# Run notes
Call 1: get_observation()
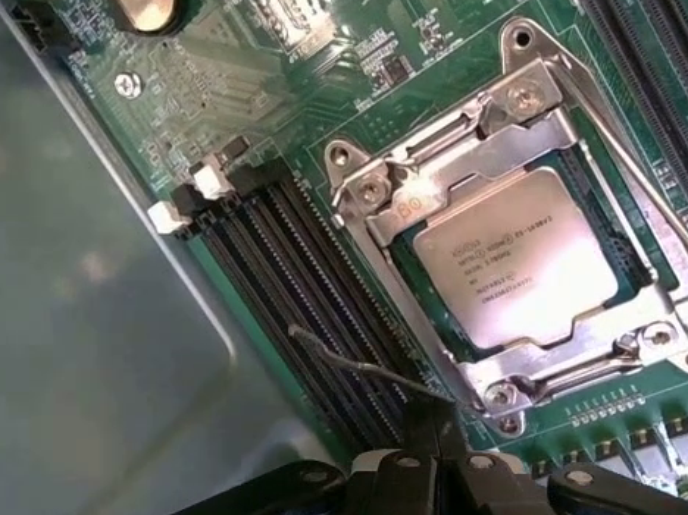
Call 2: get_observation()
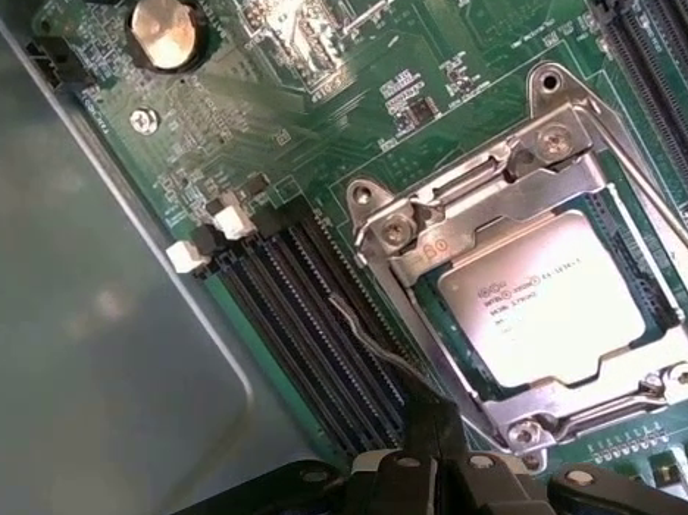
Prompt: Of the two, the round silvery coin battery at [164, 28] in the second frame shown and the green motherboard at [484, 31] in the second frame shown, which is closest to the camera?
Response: the green motherboard

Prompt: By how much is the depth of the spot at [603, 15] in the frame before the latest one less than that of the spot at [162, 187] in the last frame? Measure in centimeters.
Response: 5.7 cm

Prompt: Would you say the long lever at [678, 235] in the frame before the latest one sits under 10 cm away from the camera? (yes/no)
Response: no

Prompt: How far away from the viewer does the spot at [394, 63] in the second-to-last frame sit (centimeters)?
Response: 14.7 cm

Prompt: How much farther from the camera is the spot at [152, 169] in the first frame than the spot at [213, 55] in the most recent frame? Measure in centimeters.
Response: 2.5 cm

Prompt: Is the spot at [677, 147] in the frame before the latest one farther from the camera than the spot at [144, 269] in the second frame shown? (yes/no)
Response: no

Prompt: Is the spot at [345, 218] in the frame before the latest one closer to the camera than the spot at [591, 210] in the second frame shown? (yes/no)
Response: no

